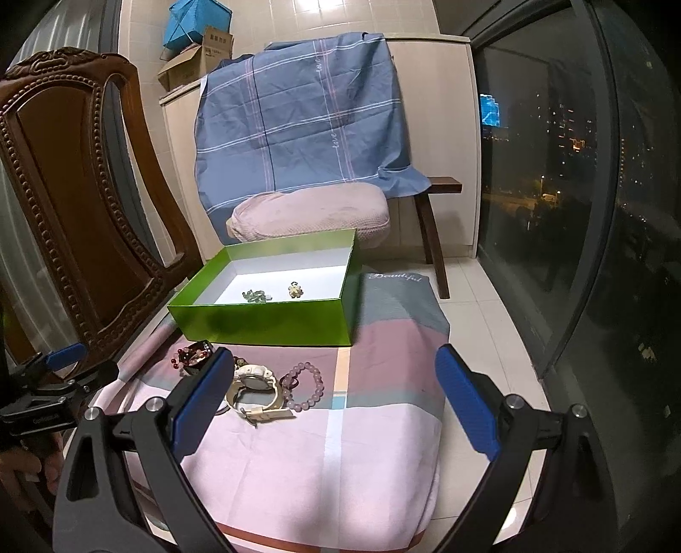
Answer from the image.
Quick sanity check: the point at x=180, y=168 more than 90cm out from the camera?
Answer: yes
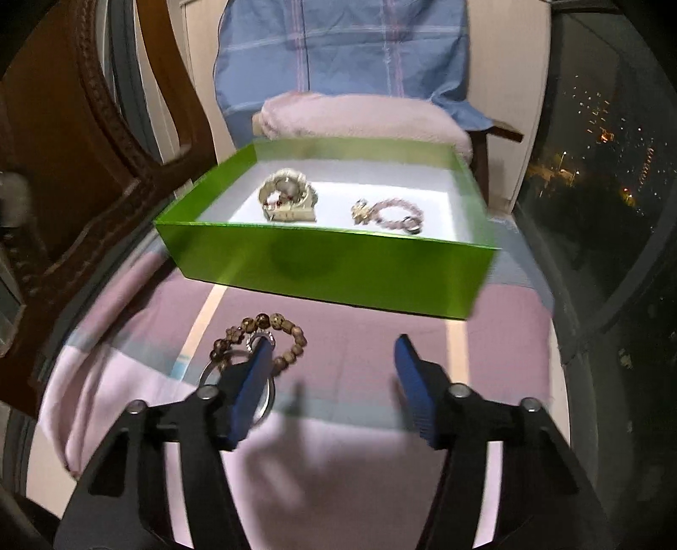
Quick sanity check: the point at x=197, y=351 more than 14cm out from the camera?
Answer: yes
